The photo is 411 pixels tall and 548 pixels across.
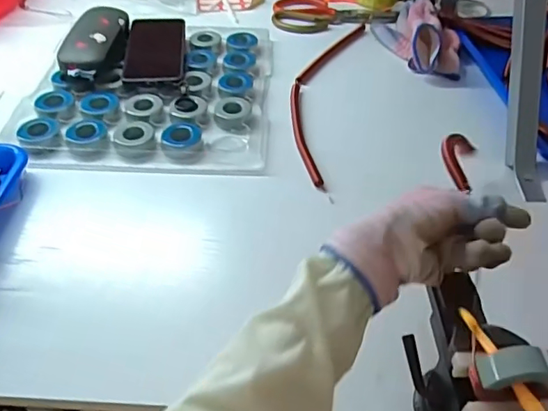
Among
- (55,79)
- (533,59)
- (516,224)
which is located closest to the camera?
(516,224)

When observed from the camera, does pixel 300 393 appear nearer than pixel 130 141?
Yes

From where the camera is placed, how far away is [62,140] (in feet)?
1.917

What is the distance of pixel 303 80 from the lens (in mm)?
690

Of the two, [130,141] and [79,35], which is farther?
[79,35]

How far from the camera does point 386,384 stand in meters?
0.403

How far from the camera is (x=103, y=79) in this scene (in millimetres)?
655

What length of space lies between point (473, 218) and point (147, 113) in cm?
40.6

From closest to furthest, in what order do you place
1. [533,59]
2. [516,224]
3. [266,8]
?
[516,224], [533,59], [266,8]

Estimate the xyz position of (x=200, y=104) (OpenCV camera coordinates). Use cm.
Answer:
(-9.0, -12.4, 62.8)

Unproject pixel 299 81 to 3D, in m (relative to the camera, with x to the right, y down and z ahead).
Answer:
(0.034, -0.167, 0.687)

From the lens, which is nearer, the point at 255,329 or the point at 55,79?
the point at 255,329

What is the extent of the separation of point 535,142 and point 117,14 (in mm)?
558

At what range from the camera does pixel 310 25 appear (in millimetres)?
802

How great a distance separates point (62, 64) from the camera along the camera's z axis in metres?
0.643

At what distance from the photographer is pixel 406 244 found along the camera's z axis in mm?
351

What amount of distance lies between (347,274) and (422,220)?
0.225 feet

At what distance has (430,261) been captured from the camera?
1.187 feet

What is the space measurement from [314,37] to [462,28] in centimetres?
21.8

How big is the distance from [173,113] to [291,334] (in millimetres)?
385

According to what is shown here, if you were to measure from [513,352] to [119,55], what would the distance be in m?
0.582

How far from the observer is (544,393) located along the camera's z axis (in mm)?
297

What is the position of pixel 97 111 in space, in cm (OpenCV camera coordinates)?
(-21.1, -11.2, 62.0)
